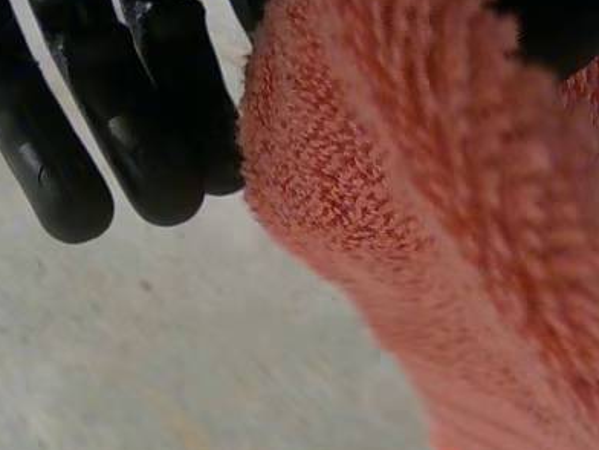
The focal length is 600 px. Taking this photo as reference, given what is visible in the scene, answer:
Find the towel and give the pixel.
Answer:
(433, 242)

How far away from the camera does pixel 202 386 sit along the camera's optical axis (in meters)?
0.580

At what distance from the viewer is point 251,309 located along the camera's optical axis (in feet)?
1.957

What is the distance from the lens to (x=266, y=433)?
0.551 metres

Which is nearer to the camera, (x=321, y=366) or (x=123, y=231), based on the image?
(x=321, y=366)

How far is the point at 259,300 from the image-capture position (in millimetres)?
599

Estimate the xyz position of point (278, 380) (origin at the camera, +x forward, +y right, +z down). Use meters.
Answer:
(0.566, -0.020, 0.146)

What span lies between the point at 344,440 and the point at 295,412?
5.0cm

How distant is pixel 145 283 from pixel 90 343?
0.284ft

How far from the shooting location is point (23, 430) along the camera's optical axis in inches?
23.79

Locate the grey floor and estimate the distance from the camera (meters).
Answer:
[127, 395], 0.594 meters

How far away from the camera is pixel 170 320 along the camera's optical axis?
0.613 meters

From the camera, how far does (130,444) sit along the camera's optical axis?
575 millimetres

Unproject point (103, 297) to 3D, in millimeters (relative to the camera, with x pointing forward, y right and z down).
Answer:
(639, -216, 80)

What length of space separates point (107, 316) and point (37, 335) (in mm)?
89

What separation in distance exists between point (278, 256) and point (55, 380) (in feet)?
0.900

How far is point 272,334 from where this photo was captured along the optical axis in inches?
22.95

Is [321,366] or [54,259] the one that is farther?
[54,259]
